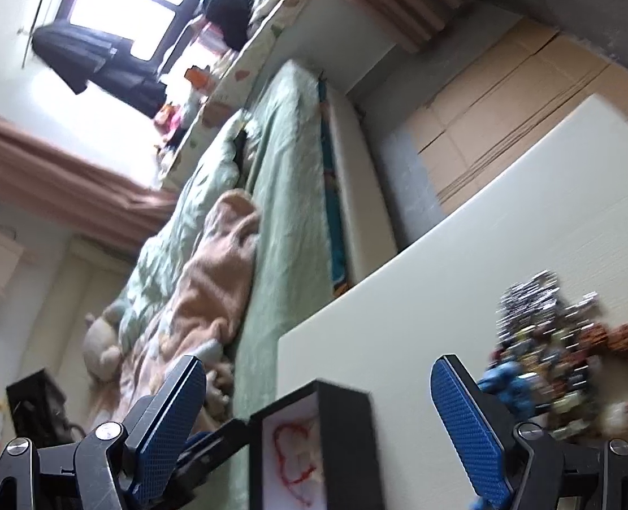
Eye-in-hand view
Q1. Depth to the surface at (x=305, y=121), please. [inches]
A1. The depth is 38 inches.

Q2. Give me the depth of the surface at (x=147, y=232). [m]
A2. It's 2.15 metres away.

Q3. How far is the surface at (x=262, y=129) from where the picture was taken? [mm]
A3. The depth is 1085 millimetres.

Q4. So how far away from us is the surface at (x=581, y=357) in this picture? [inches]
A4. The camera is 5 inches from the surface at (x=581, y=357).

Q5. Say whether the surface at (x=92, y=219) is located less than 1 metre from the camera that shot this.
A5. No

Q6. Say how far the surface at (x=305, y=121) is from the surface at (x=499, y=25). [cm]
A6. Estimated: 88 centimetres.

